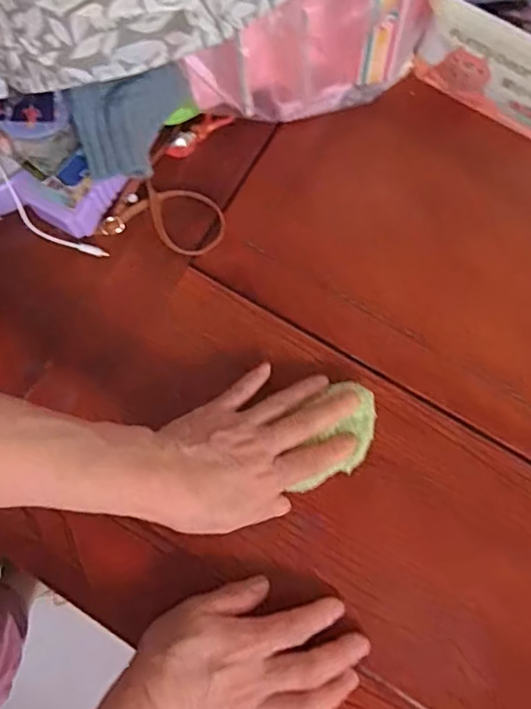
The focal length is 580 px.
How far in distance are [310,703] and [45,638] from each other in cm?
89.8

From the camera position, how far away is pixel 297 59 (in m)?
0.42

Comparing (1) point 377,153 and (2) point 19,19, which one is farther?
(1) point 377,153

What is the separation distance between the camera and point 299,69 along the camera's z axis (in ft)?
1.42

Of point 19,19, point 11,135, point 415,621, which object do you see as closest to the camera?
point 19,19

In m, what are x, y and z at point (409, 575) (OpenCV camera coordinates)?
(0.103, 0.157, 0.462)

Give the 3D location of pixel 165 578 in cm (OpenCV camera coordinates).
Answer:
(-7.5, 15.8, 43.7)

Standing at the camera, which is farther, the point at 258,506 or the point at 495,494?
the point at 495,494

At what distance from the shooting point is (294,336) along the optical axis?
0.47 m

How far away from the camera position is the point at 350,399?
45.0 centimetres

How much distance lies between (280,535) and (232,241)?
23.3 centimetres

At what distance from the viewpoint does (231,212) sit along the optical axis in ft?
1.59

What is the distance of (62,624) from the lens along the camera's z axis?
3.771 ft

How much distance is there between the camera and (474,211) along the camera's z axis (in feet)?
1.66

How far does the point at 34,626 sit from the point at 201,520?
0.95 meters

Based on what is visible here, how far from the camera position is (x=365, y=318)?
482mm

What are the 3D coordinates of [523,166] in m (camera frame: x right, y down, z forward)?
(0.224, -0.169, 0.513)

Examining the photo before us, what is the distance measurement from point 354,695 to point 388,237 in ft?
1.12

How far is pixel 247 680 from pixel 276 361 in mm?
214

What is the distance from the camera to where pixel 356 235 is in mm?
493

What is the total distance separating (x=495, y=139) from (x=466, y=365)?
20.5 centimetres

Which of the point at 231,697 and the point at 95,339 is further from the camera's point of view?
the point at 95,339

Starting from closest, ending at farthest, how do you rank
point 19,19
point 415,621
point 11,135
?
point 19,19, point 11,135, point 415,621
